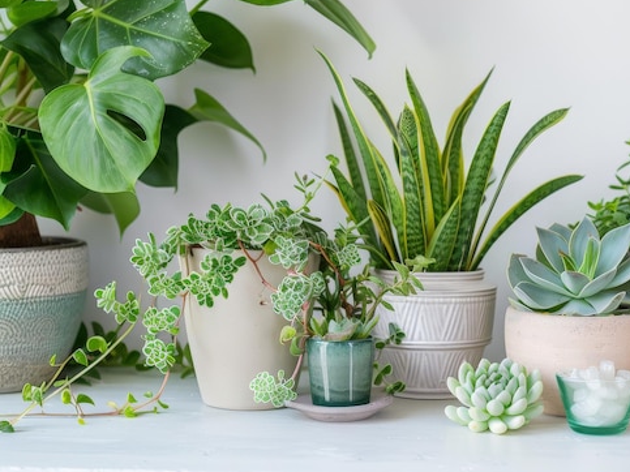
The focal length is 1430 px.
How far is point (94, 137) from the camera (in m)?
1.370
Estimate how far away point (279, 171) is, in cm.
177.5
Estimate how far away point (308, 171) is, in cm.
176.8
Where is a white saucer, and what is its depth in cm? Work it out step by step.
Position in the image: (342, 410)
Opposite edges: (287, 407), (390, 403)
Apparent size = √((390 − 287)² + (407 − 403)²) = 103 px
True size ≈ 10.3 cm
Distance from the camera = focal length × true size ÷ apparent size = 1430 × 10.3 ÷ 103 = 143.0 cm
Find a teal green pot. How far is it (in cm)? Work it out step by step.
Position in the image: (341, 372)
Opposite edges: (341, 342), (341, 404)
Apparent size = 404 − 342 = 62 px
True size ≈ 6.3 cm
Distance from the camera = focal length × true size ÷ apparent size = 1430 × 6.3 ÷ 62 = 145.3 cm
